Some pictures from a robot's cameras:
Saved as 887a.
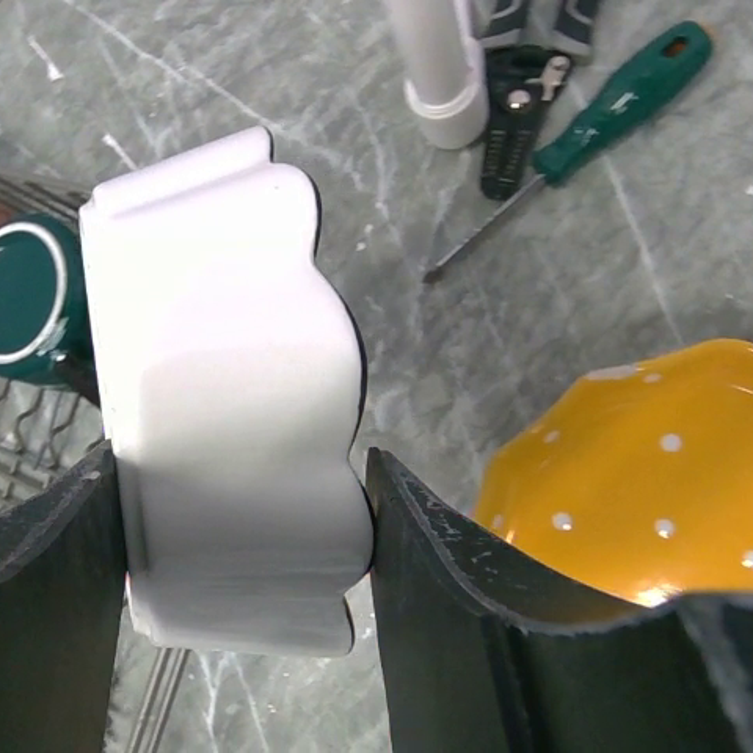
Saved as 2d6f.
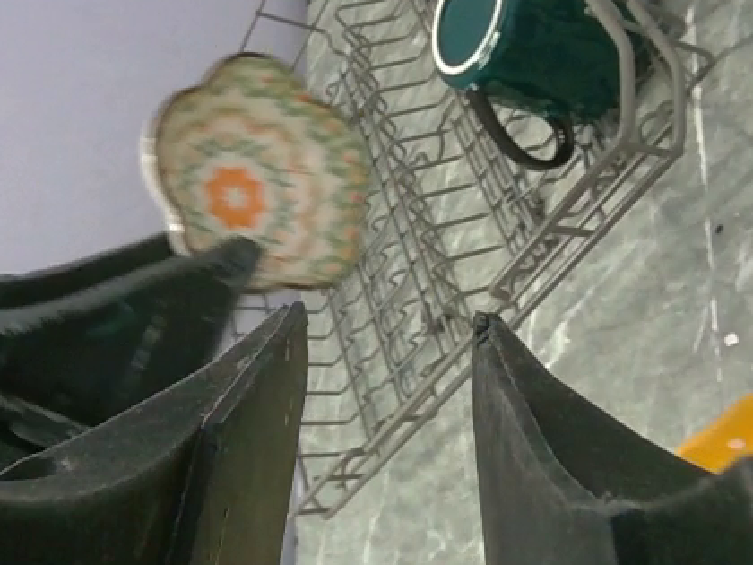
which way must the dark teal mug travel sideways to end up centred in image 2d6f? Left.
